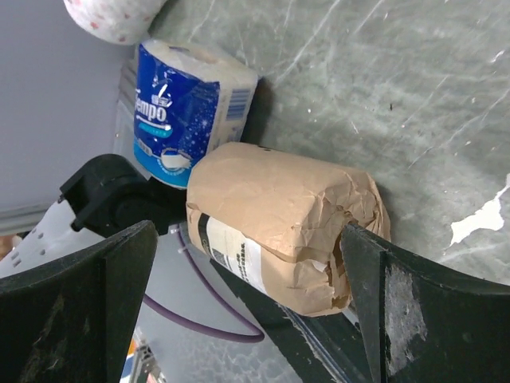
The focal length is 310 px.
[request] Which direction, left or right, must x grow across the image so that the white roll seen at x=119, y=21 gets a larger x than the tan-wrapped roll seen at x=269, y=211?
[reply] Left
[request] If this image were a map with north pointing up, which of the tan-wrapped roll seen at x=269, y=211 or the white roll seen at x=119, y=21 would lie further north?
[reply] The white roll
[request] Suppose the white roll seen at x=119, y=21 is slid to the left in the camera's view while the gripper stays still. Relative to the gripper, is the white roll seen at x=119, y=21 moving away from it or toward it?
[reply] Away from it
[request] Trimming the image upward from its lower edge, which of the white roll seen at x=119, y=21 or the tan-wrapped roll seen at x=269, y=211 is the last to be trimmed off?
[reply] The white roll
